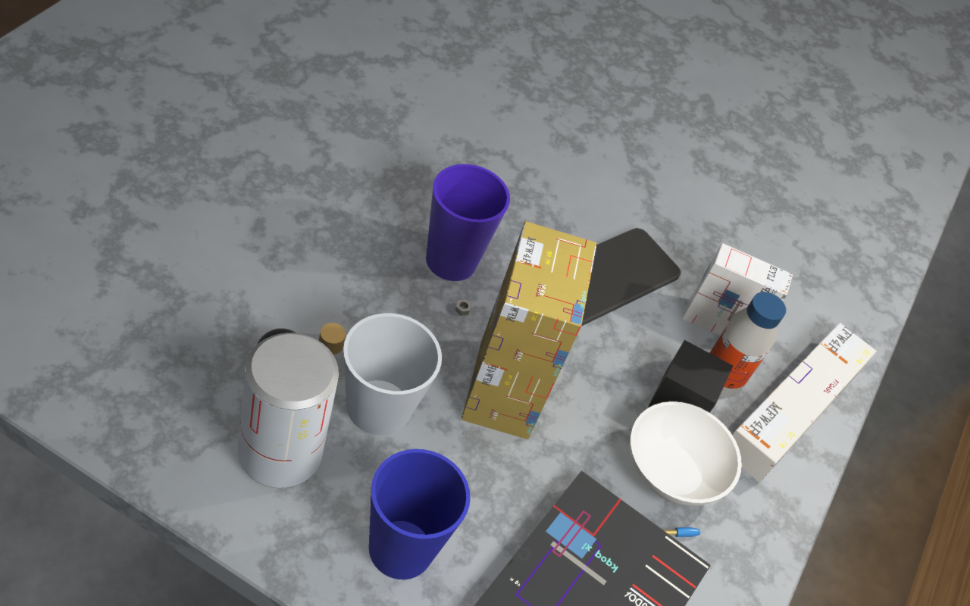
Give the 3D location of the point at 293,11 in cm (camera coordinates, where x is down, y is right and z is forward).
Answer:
(-31.7, -20.8, 123.9)

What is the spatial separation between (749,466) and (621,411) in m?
0.119

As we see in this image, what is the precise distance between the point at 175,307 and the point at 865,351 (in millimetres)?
626

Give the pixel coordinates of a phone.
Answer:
[626, 273]

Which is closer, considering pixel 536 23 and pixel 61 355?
pixel 61 355

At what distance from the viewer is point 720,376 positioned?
98.9cm

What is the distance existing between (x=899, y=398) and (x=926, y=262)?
97.9cm

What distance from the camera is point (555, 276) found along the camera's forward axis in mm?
863

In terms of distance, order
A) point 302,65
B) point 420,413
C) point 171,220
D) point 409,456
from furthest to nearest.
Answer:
point 302,65, point 171,220, point 420,413, point 409,456

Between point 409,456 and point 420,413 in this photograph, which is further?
point 420,413

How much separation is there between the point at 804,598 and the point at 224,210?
47.38 inches

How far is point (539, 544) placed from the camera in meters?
0.880

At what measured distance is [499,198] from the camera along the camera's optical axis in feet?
3.335

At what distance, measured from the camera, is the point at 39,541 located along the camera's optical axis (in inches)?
63.05

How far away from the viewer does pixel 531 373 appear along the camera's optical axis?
2.930 ft

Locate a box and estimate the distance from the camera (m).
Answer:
(732, 288), 1.034 m

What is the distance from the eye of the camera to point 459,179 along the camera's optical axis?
1024 mm

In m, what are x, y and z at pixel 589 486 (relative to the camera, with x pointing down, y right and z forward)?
(0.149, 0.084, 0.922)

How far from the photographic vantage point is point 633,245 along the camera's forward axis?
1121mm
